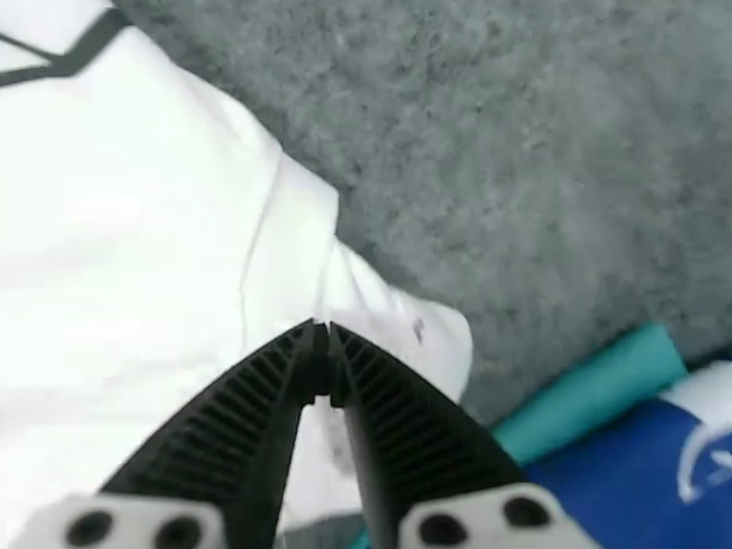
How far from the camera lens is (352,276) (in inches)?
5.39

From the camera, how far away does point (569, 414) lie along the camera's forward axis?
0.15 m

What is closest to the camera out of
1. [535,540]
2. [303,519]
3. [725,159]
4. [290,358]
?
[535,540]

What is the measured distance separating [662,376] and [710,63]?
0.267ft

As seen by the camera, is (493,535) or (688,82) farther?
(688,82)

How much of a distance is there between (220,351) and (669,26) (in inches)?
5.31

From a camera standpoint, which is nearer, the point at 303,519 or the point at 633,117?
the point at 633,117

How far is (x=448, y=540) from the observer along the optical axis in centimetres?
7.6

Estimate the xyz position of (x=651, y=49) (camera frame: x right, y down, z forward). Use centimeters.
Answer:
(6.8, -5.4, 12.8)

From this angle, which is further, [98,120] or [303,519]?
[303,519]

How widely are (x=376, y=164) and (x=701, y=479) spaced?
0.12m

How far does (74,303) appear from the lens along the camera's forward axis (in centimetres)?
13.3

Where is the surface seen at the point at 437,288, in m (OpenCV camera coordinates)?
(0.020, 0.004, 0.147)

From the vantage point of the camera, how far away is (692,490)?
14.7cm

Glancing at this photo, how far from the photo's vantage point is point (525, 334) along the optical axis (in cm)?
15.5

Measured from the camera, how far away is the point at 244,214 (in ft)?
0.43

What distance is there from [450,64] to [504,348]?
0.260 ft

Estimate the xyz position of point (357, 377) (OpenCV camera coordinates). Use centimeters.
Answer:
(-0.2, 2.1, 11.3)

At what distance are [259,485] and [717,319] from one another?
141 mm

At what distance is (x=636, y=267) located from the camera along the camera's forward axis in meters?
0.15

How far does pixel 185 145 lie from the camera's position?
0.12 meters

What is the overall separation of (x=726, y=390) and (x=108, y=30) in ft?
0.56

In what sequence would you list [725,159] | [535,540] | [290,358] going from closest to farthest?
[535,540] < [290,358] < [725,159]
